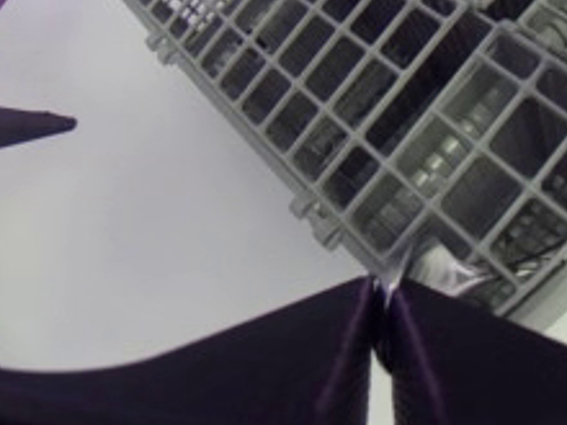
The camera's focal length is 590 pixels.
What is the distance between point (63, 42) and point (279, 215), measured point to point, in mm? ~283 millimeters.
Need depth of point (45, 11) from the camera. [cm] ~50.0 centimeters.
